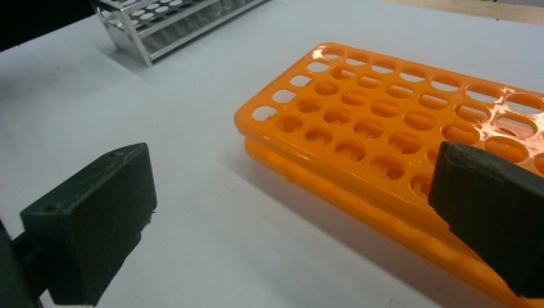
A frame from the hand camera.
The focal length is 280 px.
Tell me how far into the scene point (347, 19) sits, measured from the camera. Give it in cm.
37.7

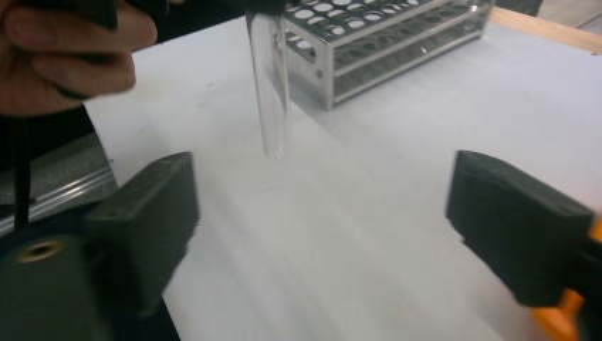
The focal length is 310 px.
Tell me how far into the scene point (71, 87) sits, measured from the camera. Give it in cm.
16.2

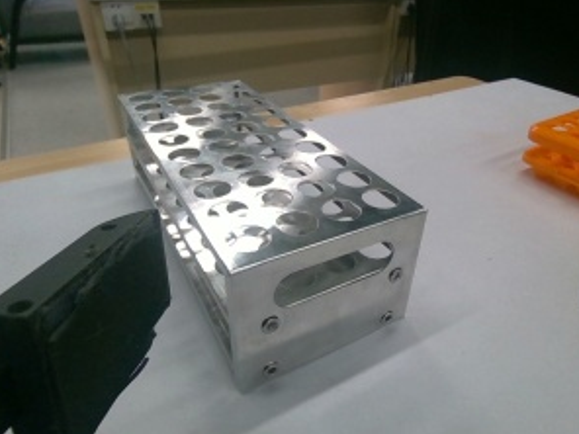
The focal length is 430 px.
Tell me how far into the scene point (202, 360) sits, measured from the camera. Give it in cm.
22.0

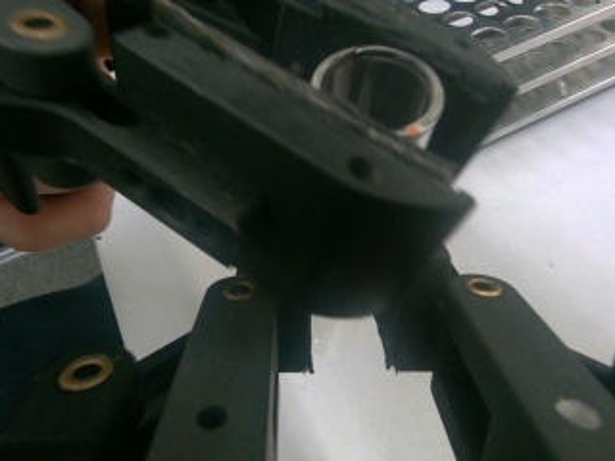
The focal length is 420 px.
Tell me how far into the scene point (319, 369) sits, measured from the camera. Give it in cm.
19.6

